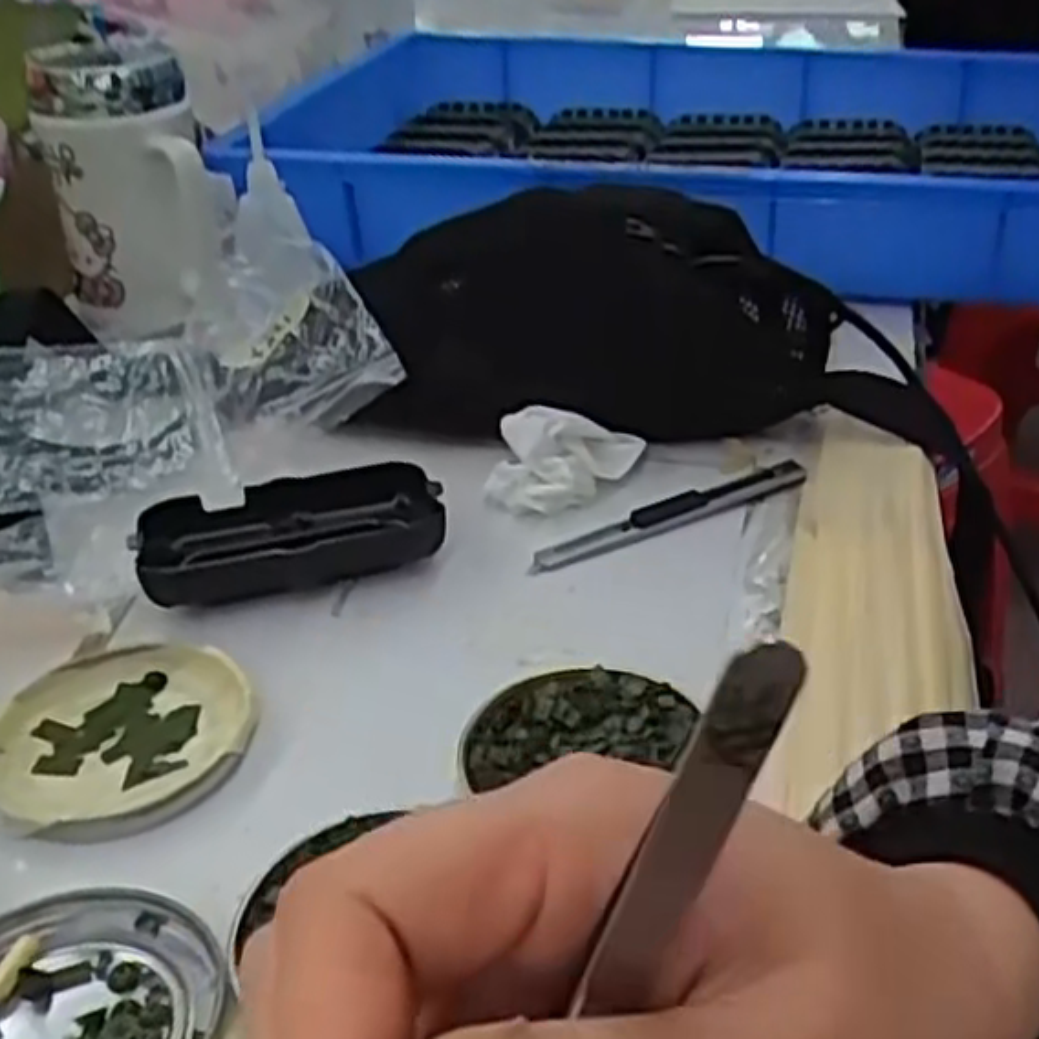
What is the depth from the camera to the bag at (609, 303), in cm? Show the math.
Edge pixels: (356, 415), (937, 430)
True size across the view ≈ 27.9 cm
Size in the image = √((937 − 356)² + (430 − 415)²) = 581 px
Focal length ≈ 1190 px
Depth = focal length × true size ÷ size in the image = 1190 × 27.9 ÷ 581 = 57.1 cm
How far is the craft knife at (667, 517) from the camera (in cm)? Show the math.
Edge pixels: (532, 560), (804, 469)
True size across the view ≈ 11.9 cm
Size in the image = √((804 − 532)² + (560 − 469)²) = 287 px
Depth = focal length × true size ÷ size in the image = 1190 × 11.9 ÷ 287 = 49.3 cm
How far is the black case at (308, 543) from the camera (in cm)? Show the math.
Edge pixels: (135, 565), (445, 505)
True size across the view ≈ 12.2 cm
Size in the image = √((445 − 135)² + (565 − 505)²) = 316 px
Depth = focal length × true size ÷ size in the image = 1190 × 12.2 ÷ 316 = 45.9 cm
